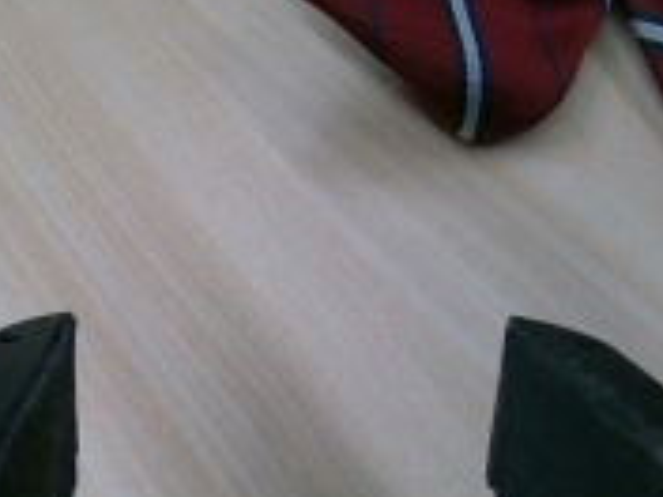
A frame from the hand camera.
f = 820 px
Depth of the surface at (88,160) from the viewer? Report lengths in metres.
0.189
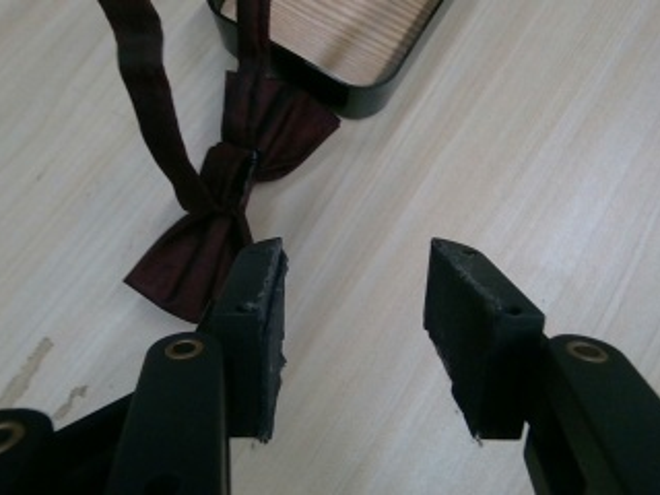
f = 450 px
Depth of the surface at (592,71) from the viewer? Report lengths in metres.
0.236
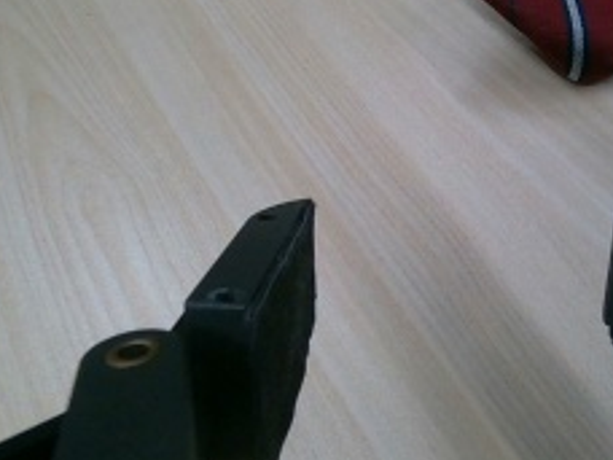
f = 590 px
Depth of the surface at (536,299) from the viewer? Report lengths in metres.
0.159
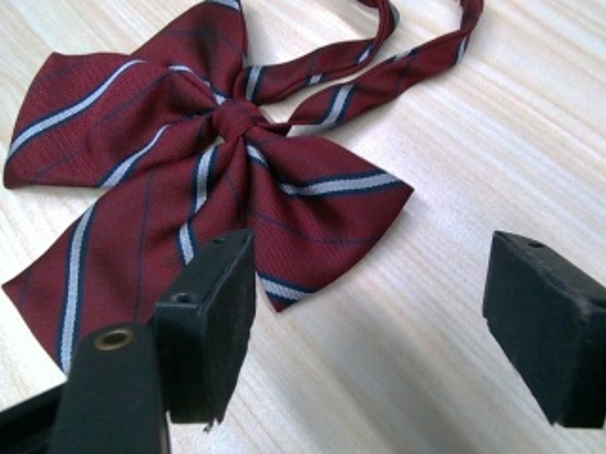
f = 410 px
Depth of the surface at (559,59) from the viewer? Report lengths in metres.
0.154
